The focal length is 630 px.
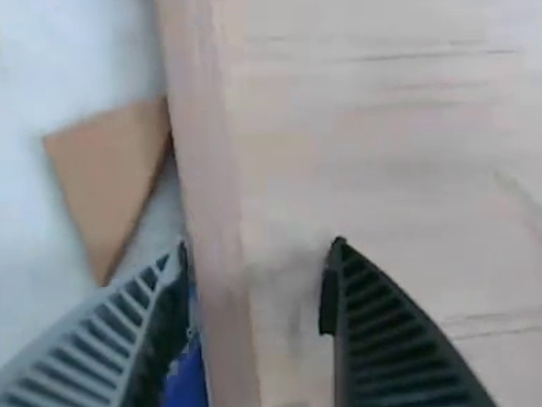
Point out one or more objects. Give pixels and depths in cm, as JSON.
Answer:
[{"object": "wooden tray", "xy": [178, 87], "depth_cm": 12.2}]

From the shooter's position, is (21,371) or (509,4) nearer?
(21,371)

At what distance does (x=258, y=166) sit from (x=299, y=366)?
1.81 inches

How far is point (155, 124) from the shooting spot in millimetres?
121

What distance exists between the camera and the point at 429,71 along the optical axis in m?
0.137

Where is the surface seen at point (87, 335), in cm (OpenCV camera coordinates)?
(-3.0, 2.2, 10.3)

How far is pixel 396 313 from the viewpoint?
11.2cm

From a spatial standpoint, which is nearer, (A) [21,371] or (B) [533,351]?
(A) [21,371]

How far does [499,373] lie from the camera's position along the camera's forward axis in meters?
0.152

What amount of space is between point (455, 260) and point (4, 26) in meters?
0.108

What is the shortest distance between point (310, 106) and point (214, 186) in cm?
2.8

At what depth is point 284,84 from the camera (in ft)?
0.442

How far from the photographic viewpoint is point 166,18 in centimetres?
11.8

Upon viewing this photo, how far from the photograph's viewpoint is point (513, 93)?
0.139 m

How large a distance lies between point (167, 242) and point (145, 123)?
2.7 centimetres

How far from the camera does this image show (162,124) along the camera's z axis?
12.2cm

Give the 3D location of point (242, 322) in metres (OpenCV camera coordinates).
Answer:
(-0.006, 0.024, 0.133)
